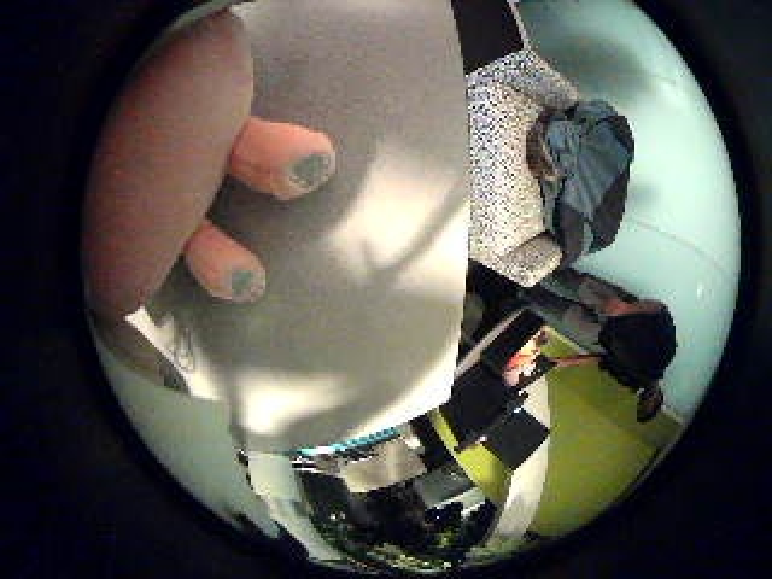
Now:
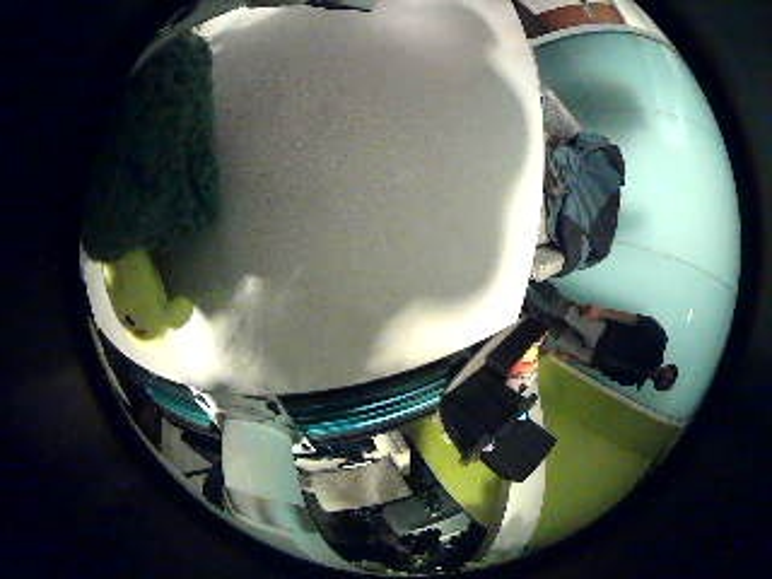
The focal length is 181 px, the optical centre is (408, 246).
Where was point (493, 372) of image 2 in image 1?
[489, 371]
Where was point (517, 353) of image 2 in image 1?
[513, 350]
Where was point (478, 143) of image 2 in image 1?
[303, 346]
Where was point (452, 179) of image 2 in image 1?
[291, 383]
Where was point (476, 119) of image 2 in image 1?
[284, 324]
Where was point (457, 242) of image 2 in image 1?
[325, 406]
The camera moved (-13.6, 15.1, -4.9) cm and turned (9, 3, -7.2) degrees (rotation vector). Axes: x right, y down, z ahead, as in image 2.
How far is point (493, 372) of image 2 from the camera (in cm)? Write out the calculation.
In image 1: (489, 371)
Lens distortion: too large to triangulate
Depth by eye ≈ 71.1 cm
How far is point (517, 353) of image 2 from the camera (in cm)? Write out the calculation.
In image 1: (513, 350)
Lens distortion: too large to triangulate
Depth by eye ≈ 69.1 cm
